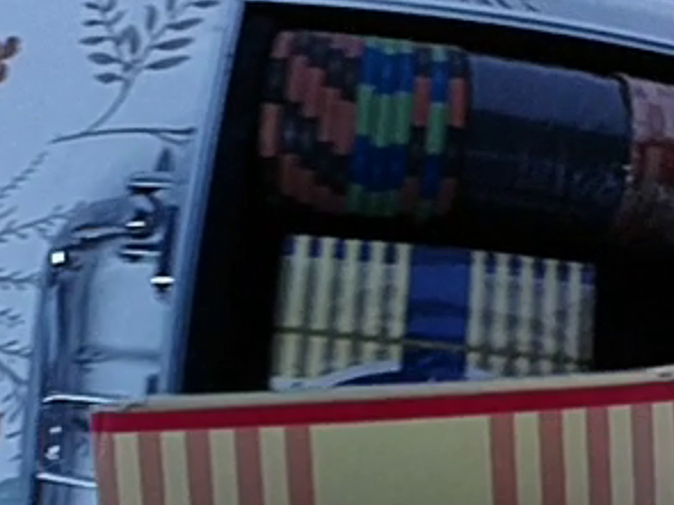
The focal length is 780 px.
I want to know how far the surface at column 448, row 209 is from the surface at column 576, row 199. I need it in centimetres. Estimated: 2.6 cm.
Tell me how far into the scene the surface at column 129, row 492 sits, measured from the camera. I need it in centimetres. 7.5 cm, roughly.
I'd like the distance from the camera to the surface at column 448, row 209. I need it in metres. It's roughly 0.155 m from the lens.
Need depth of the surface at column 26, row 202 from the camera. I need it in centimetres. The camera is 19.0 cm from the surface at column 26, row 202.
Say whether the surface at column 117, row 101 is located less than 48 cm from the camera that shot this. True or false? True
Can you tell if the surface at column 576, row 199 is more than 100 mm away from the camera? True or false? True
